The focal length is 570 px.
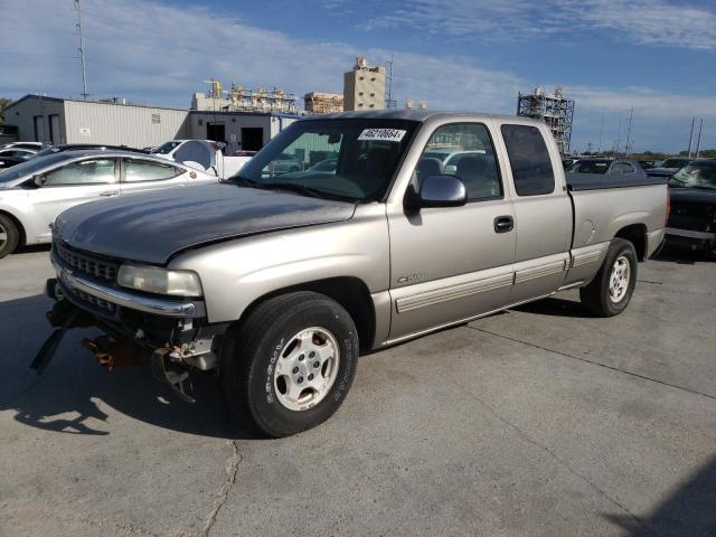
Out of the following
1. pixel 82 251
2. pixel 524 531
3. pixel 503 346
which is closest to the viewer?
pixel 524 531

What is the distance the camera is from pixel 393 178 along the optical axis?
3.69 metres

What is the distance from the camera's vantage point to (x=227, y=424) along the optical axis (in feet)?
11.3

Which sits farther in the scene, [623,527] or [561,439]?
[561,439]

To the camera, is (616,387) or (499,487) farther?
(616,387)

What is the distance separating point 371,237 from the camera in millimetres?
3471

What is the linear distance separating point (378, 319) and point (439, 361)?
45.1 inches

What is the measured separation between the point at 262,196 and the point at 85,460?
1.83 meters

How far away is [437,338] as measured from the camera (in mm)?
5125

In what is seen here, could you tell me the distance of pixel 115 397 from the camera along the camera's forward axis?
12.4 feet

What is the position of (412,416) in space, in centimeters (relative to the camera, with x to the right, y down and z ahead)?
(35, 95, 365)

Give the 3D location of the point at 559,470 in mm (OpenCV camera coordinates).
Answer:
(1095, 1095, 3107)

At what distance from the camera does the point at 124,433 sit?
333cm

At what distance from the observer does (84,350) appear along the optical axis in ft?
15.0

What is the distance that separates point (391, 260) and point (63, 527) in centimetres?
219

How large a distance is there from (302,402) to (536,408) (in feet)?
5.25

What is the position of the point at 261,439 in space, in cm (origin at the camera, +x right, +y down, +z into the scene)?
(-56, 98, 329)

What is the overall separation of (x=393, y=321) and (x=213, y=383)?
1376 millimetres

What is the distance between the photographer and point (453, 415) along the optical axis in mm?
3688

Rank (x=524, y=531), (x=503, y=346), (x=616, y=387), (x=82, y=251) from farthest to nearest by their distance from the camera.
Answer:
1. (x=503, y=346)
2. (x=616, y=387)
3. (x=82, y=251)
4. (x=524, y=531)

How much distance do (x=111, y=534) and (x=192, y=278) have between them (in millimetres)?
1182

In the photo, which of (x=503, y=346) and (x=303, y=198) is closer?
(x=303, y=198)

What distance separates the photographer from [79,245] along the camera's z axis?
3236 mm
